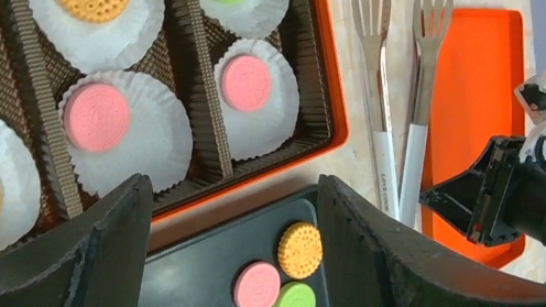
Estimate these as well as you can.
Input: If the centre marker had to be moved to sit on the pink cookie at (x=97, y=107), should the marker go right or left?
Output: left
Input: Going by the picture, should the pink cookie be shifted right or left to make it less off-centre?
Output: right
